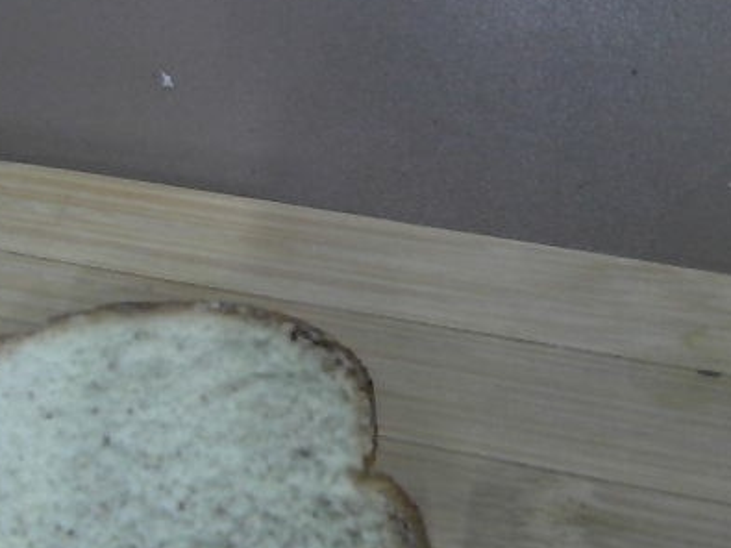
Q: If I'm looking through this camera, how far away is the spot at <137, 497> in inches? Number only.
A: 5.9
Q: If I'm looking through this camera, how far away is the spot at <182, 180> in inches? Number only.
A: 7.7
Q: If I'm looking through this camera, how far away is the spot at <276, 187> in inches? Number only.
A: 7.6
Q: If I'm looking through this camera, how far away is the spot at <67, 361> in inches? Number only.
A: 6.1
